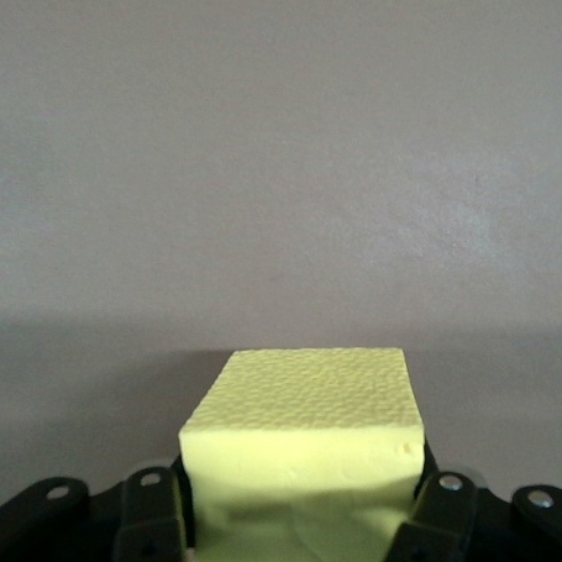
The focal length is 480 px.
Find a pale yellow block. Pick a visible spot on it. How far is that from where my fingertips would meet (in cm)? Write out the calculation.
Where the fingertips would meet: pixel (313, 451), depth ≈ 16.4 cm
Pale yellow block: pixel (303, 444), depth ≈ 11.1 cm
Forward = object depth - fingertip depth = 11.1 - 16.4 = -5.3 cm
Right of the fingertips ≈ 0.1 cm
Down from the fingertips ≈ -2.2 cm
Distance = √(forward² + right² + down²) = √((-5.3)² + 0.1² + (-2.2)²) = 5.7 cm
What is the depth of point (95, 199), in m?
0.21
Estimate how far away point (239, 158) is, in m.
0.22
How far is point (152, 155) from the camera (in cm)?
21.3
